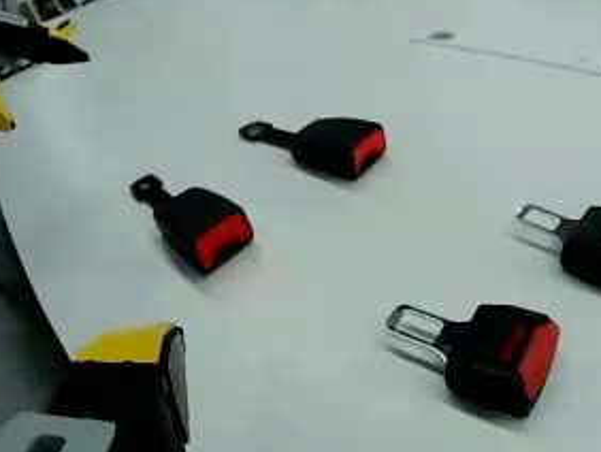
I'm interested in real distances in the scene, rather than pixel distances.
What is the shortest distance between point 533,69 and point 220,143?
0.373m

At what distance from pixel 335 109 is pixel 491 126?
163mm

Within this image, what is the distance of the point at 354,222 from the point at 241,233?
8.1 centimetres

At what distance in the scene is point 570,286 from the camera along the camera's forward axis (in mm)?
232

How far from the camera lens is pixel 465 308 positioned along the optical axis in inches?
9.59

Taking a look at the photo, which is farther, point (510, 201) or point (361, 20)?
point (361, 20)

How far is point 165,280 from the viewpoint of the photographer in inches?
12.31

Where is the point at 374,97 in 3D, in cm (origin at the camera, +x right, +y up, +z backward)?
(7.8, 14.0, -47.1)

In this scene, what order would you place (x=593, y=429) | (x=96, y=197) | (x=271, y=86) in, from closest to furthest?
(x=593, y=429) → (x=96, y=197) → (x=271, y=86)

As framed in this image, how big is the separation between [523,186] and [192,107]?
0.395 m

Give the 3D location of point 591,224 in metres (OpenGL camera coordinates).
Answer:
(0.171, -0.005, -0.230)

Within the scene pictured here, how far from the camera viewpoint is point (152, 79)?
0.649 metres

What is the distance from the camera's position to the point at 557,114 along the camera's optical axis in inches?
14.81

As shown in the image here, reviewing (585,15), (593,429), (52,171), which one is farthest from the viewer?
(585,15)

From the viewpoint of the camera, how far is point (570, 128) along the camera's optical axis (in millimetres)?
353

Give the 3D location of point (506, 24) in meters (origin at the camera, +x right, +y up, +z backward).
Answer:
(0.314, 0.314, -0.601)

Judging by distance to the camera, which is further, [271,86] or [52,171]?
[271,86]

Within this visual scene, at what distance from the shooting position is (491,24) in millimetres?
610

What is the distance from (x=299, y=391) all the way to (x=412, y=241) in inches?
5.03

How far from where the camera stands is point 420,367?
22.3 centimetres

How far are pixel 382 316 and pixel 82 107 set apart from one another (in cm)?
58.0

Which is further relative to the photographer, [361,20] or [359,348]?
[361,20]

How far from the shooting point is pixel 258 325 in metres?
0.268
